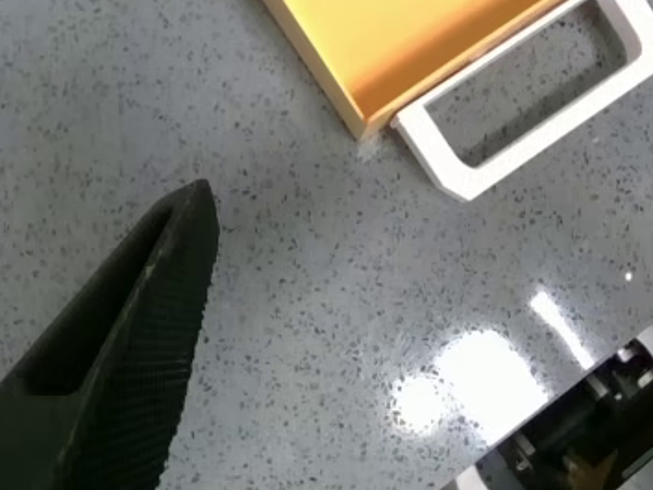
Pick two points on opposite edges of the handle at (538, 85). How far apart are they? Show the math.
Physical size ≈ 14.7 cm
Opposite edges: (422, 164), (650, 9)
Apparent size = √((650 − 422)² + (164 − 9)²) = 276 px
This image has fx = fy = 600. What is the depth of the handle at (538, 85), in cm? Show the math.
Depth = focal length × physical size / apparent size = 600 × 14.7 / 276 = 32.0 cm
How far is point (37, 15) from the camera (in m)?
0.314
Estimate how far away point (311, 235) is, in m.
0.323
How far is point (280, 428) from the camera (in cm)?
31.6
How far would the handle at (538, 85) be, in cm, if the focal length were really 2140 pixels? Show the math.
Depth = focal length × physical size / apparent size = 2140 × 14.7 / 276 = 114.0 cm
